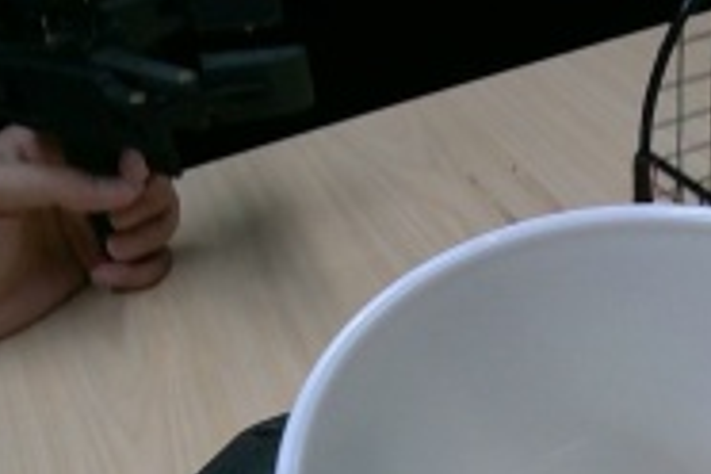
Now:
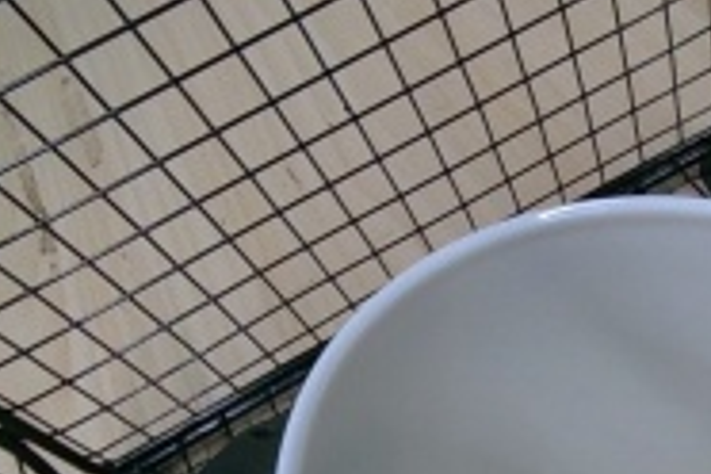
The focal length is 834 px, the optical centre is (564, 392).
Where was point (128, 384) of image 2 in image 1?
hidden
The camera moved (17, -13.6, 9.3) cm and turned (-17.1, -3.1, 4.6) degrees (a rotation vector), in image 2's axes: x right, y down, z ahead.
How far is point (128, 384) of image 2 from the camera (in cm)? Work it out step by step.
Match in image 1: hidden, so can't triangulate
Depth by eye ≈ 24.1 cm
